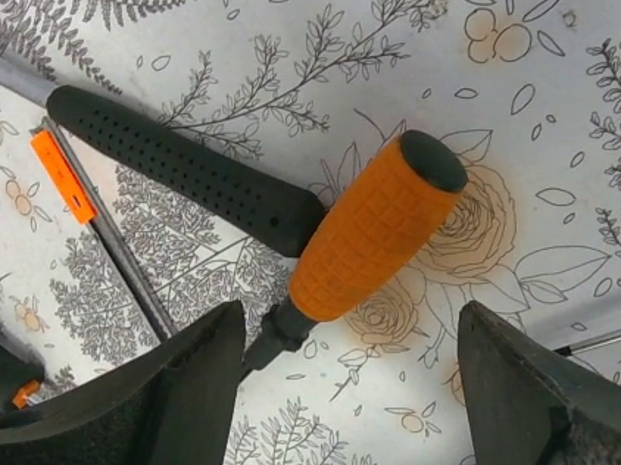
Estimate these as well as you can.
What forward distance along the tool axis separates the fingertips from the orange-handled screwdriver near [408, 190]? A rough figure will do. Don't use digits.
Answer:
Two centimetres.
